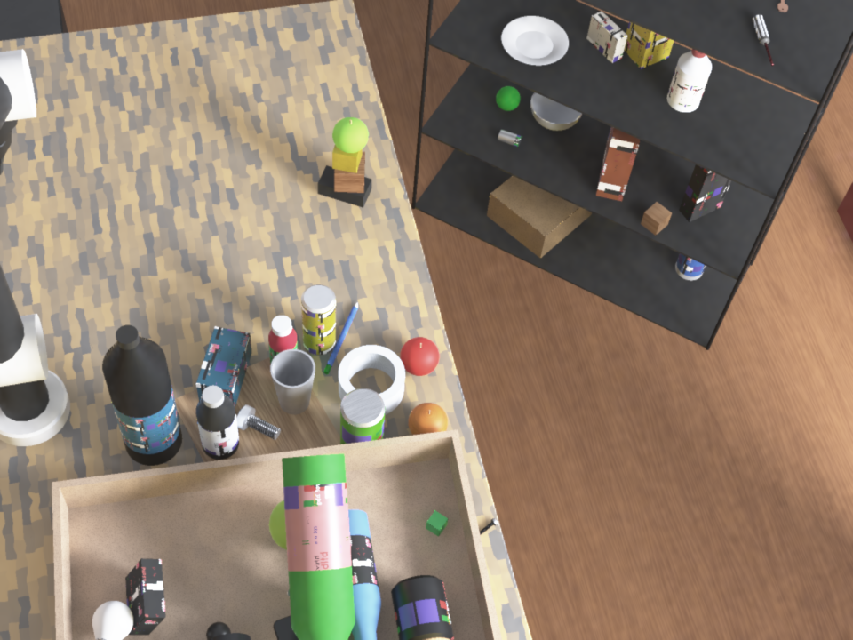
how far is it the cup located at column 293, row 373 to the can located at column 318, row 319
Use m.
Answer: Around 0.10 m, point to point.
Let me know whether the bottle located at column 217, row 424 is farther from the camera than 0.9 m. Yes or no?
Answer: Yes.
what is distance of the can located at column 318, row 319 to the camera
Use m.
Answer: It's about 2.02 m away.
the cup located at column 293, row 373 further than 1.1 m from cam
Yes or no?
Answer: Yes.
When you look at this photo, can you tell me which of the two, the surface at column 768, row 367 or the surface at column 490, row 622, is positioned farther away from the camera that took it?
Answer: The surface at column 768, row 367, by depth.
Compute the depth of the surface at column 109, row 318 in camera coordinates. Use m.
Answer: It's about 2.13 m away.
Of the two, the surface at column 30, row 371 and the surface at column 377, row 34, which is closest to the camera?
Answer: Should be the surface at column 30, row 371.
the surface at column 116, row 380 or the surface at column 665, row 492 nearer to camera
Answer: It looks like the surface at column 116, row 380 is nearer.
